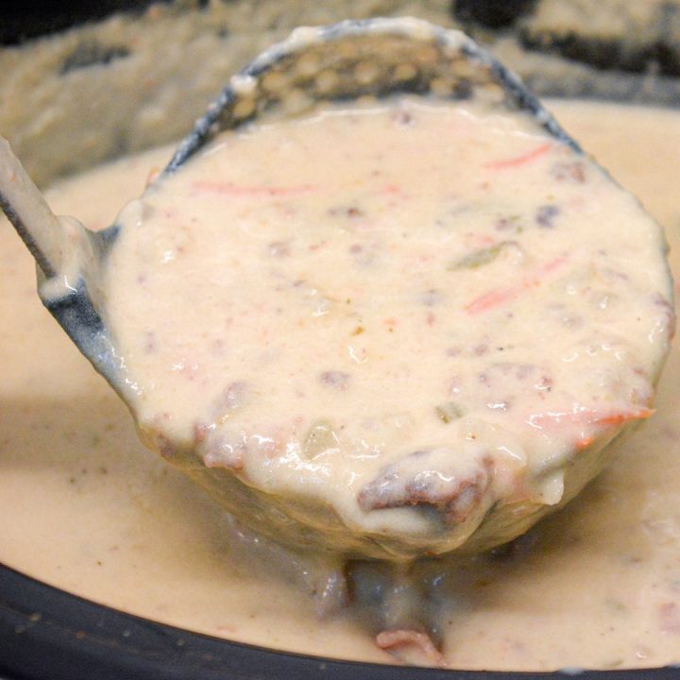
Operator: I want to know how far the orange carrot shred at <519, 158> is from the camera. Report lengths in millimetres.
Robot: About 256 millimetres.
